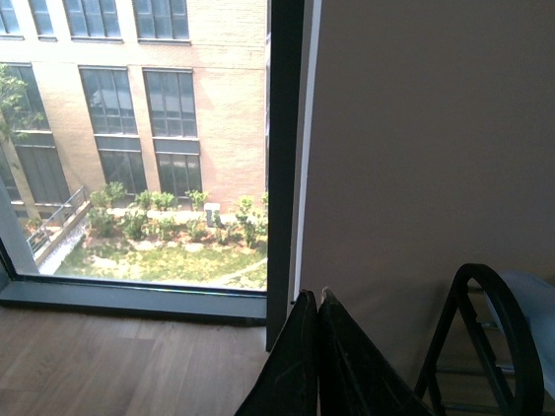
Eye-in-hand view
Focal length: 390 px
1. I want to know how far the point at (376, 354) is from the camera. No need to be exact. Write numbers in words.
Seventy-three millimetres.
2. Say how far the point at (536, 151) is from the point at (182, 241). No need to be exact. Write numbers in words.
Eight hundred fifteen millimetres.
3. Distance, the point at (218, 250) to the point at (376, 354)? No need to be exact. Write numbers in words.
Nine hundred seventy-eight millimetres.
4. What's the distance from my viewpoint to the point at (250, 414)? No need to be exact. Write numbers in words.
Fifty-nine millimetres.
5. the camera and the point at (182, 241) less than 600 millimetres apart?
Nope.
